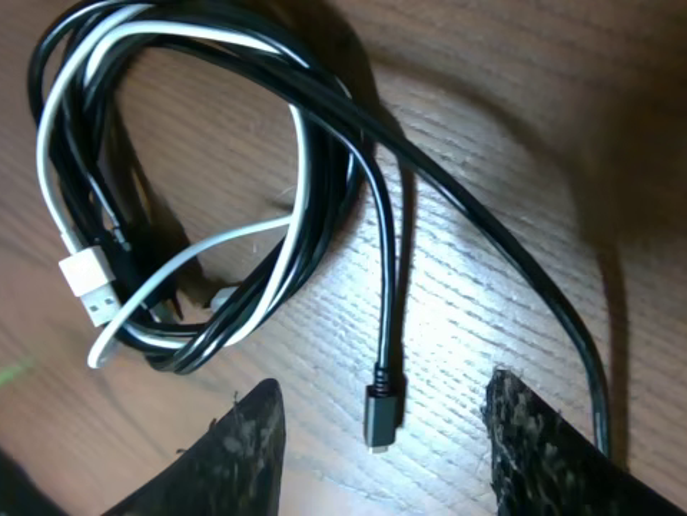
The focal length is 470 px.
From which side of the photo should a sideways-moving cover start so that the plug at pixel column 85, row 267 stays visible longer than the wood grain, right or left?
right
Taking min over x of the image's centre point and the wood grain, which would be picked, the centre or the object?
the centre
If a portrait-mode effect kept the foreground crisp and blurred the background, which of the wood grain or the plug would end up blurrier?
the plug
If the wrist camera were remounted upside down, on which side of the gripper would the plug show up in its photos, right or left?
right
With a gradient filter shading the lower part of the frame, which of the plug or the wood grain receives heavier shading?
the plug
